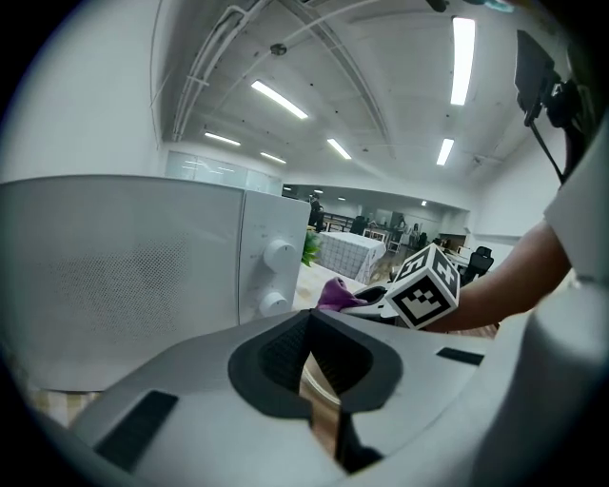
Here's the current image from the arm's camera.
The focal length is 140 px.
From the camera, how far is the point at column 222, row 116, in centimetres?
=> Approx. 327.2 cm
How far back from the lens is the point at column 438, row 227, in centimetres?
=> Approx. 408.1 cm
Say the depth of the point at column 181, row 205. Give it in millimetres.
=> Approx. 92 mm
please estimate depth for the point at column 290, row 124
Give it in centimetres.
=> Approx. 367.8 cm
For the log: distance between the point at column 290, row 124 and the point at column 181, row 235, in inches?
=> Approx. 199.2 in
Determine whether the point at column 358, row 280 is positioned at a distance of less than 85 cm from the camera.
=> No
